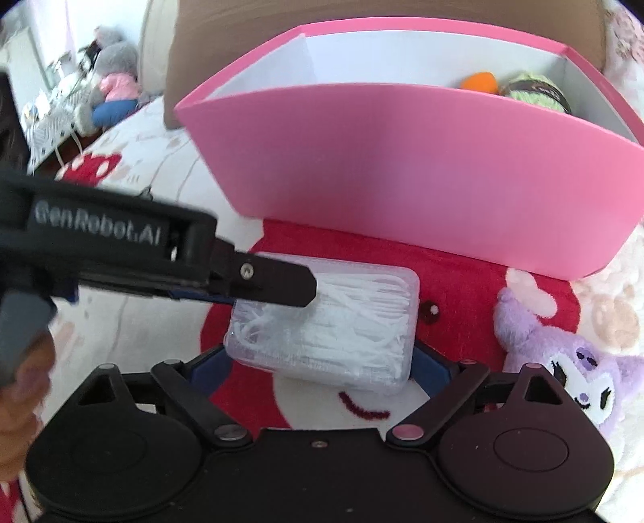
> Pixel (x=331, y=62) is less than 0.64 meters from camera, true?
yes
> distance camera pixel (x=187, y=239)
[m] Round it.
0.07 meters
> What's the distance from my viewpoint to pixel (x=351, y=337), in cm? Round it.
12 centimeters
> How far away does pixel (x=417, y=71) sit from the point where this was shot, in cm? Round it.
24 centimeters
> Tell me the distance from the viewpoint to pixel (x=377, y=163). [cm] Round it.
14 centimeters
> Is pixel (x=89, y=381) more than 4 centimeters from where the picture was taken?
yes
